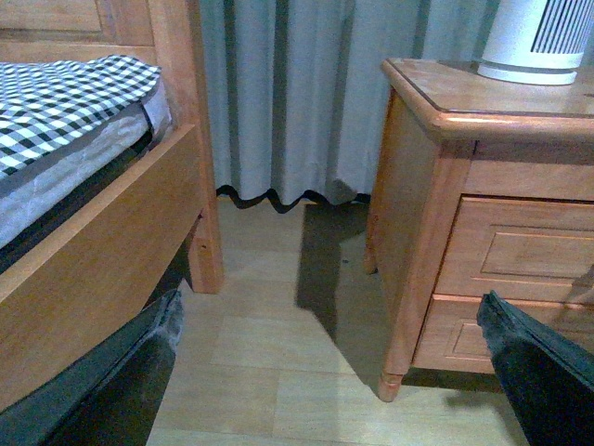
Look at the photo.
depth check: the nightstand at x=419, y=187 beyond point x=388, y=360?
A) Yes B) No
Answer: B
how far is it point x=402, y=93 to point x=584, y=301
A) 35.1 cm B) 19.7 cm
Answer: A
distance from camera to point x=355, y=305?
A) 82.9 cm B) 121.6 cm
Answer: A
